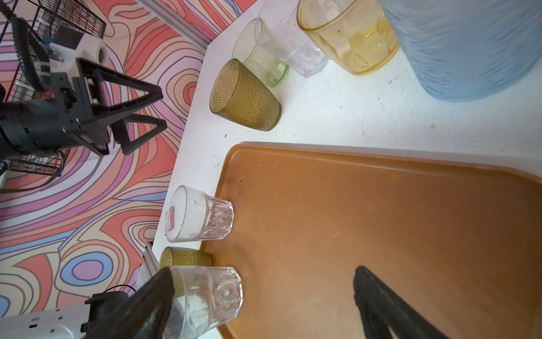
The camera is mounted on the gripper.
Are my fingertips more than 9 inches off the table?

nope

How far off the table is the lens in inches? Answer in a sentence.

It's 8 inches up.

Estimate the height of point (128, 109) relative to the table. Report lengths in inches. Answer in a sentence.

Its height is 8 inches.

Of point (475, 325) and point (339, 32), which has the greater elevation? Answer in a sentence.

Point (339, 32) is higher.

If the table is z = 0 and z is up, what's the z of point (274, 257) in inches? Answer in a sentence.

Its height is 0 inches.

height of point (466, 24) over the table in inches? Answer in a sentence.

It's 4 inches up.

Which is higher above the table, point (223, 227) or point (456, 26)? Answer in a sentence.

It's point (456, 26).

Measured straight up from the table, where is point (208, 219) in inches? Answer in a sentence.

It's 2 inches up.

